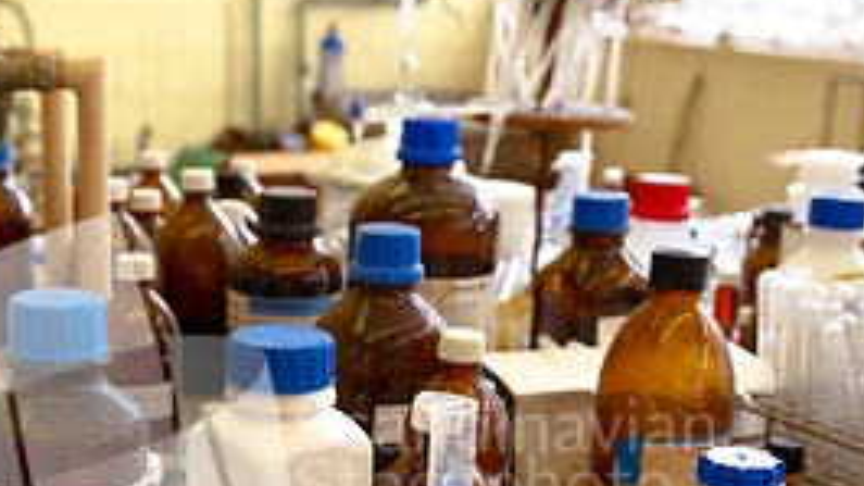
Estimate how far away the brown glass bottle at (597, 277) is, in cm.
130.8
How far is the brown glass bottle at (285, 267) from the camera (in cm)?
114.6
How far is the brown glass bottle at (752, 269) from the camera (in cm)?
156.4
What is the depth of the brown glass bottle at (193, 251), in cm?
130.6
